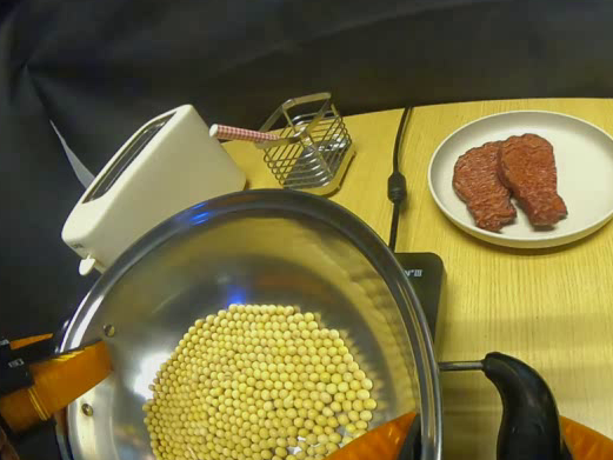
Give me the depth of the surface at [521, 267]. 279 mm.
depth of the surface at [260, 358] 228 mm.
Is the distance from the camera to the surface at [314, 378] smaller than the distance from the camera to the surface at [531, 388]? No.
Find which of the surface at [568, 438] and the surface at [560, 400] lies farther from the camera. The surface at [560, 400].
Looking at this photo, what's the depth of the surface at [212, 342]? 254 mm.
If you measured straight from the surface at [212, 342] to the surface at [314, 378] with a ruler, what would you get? 89 mm.
